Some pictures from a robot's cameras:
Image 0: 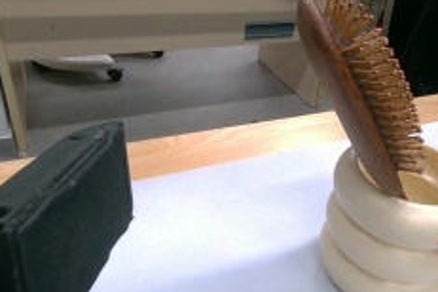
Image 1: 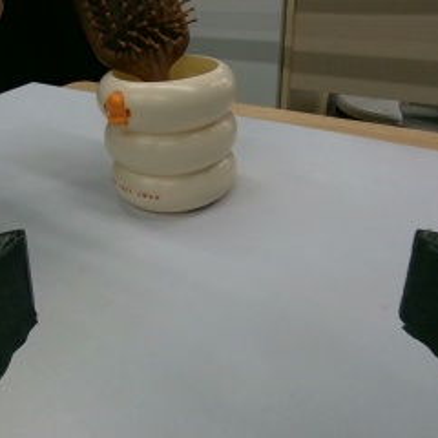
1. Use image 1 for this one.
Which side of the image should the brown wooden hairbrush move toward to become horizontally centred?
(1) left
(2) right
2
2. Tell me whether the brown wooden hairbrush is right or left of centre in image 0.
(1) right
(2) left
1
